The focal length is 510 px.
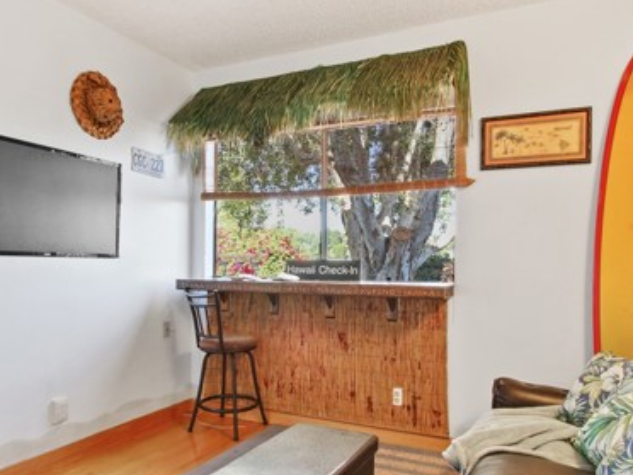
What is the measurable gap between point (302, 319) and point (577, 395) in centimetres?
191

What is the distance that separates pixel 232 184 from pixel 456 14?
6.38ft

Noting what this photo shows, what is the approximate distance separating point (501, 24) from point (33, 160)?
287cm

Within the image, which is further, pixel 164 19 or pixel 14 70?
pixel 164 19

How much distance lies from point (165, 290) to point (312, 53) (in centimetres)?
205

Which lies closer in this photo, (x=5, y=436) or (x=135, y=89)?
(x=5, y=436)

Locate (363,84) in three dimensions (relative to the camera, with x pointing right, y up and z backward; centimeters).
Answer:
(30, 98, -342)

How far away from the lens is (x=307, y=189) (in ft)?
12.2

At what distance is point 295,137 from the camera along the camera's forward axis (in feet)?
12.5

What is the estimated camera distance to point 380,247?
360cm

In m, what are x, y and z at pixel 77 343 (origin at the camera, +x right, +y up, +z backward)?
(-1.48, -0.66, -3.07)

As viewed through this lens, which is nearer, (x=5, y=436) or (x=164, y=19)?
(x=5, y=436)

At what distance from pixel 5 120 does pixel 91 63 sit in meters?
0.77

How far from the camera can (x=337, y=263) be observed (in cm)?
356

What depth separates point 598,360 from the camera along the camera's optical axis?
2.40 metres

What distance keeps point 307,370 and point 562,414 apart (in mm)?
1805

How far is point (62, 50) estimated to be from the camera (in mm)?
3096

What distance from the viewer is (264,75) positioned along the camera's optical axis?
12.9ft

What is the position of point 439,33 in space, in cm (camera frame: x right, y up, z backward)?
(79, 130, -343)

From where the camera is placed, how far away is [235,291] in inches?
147

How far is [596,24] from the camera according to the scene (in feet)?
10.1
